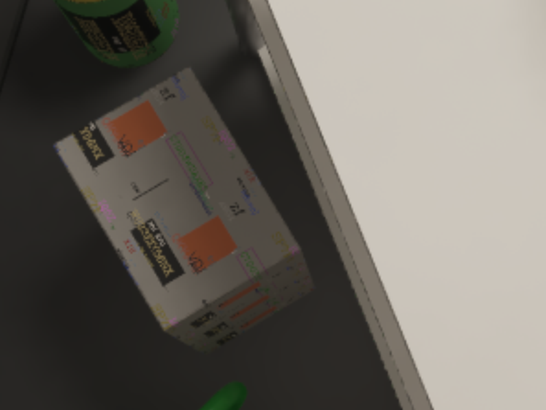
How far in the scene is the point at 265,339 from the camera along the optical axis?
852 mm

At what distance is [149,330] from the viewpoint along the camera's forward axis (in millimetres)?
857

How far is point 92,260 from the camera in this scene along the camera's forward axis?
86.4cm

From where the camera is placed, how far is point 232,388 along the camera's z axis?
0.776 metres

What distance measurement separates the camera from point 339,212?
66.8cm
